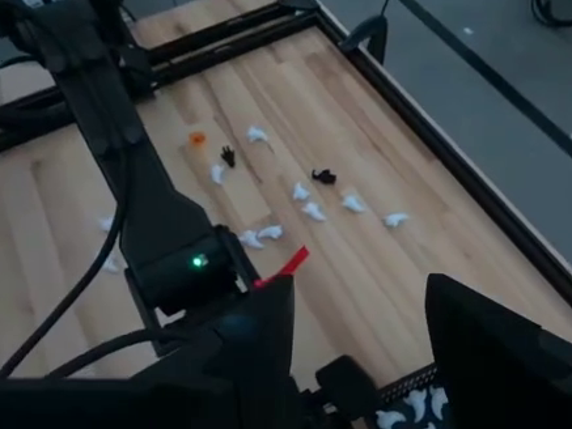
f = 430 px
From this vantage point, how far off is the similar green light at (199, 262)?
30.3 centimetres

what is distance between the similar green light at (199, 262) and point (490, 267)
39.6 centimetres

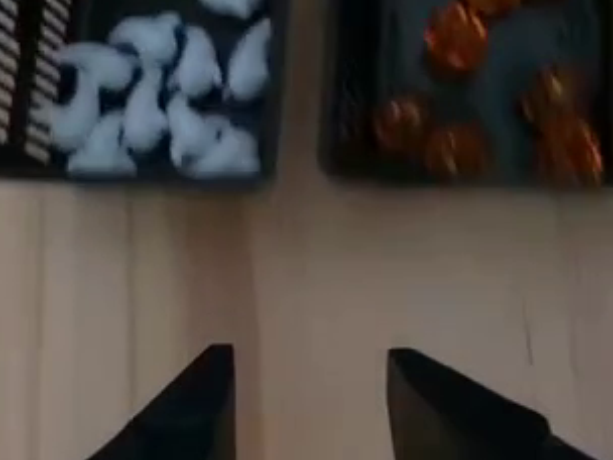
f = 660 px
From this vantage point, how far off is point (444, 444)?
8.4 centimetres

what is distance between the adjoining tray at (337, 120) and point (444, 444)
13.7 centimetres

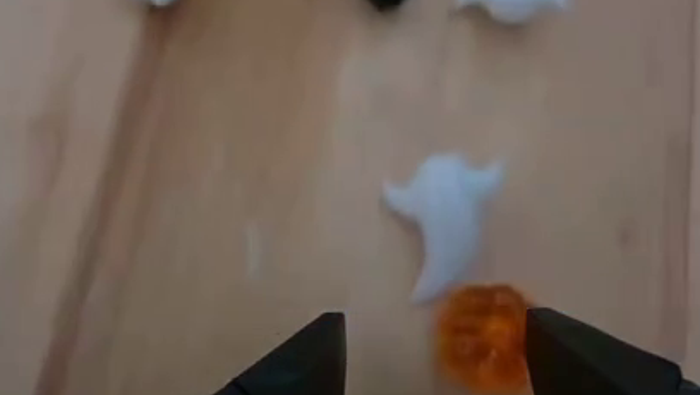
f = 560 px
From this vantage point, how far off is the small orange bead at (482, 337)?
11.3 centimetres

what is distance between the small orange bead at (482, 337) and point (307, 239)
4.3 centimetres

